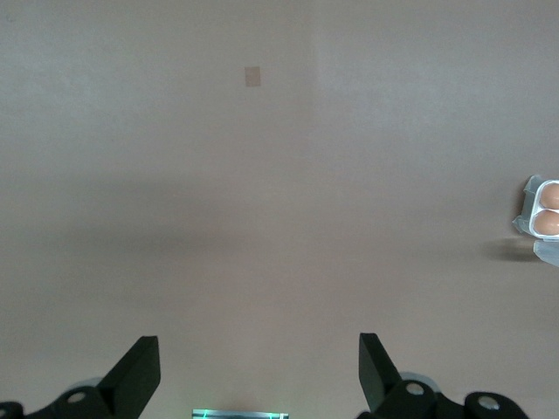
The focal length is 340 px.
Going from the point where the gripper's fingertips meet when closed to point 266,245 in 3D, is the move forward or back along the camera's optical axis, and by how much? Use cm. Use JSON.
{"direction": "forward", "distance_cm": 43.7}

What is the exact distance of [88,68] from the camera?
0.529 m

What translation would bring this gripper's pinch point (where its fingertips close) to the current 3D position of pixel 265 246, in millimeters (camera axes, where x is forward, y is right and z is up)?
(437, -18, 3)

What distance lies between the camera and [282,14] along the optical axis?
20.27 inches

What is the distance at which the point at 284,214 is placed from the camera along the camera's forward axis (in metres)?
0.588

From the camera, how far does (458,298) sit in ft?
2.069

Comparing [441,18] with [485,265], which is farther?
[485,265]

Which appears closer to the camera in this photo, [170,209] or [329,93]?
[329,93]

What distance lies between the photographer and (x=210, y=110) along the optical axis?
0.547 meters

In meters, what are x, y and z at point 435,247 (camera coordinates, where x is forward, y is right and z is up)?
(0.606, 0.275, -0.062)

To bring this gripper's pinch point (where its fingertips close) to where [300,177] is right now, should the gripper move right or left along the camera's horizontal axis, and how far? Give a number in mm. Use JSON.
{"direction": "right", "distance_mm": 42}

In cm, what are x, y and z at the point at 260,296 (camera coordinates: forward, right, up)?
(62.4, -4.0, -15.3)

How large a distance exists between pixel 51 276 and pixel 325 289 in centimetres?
49.9

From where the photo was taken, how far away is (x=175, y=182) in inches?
22.56

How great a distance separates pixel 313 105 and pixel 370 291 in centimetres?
34.9

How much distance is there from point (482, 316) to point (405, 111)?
41.5 cm

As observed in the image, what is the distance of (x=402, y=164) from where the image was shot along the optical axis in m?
0.571

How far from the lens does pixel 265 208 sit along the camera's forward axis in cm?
58.5

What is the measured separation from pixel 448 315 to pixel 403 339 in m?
0.096

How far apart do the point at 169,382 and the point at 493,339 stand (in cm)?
63.8

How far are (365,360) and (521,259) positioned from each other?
0.622 m

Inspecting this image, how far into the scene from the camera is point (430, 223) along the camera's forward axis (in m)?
0.595

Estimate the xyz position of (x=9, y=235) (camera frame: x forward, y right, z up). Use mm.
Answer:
(591, -481, -39)

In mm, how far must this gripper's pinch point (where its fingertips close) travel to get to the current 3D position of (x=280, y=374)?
560

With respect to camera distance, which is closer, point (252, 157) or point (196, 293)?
point (252, 157)
